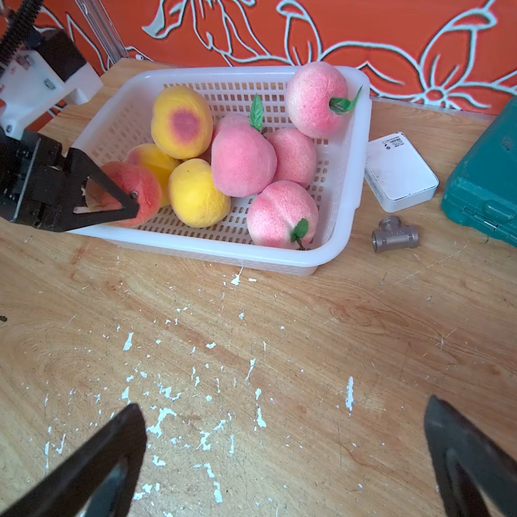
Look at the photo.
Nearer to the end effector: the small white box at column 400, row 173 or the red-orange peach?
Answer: The red-orange peach
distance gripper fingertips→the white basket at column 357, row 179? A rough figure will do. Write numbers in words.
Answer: Twenty-two centimetres
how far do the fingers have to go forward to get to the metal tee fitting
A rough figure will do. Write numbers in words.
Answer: Twenty-four centimetres
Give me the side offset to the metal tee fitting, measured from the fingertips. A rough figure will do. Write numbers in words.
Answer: Right: twelve centimetres
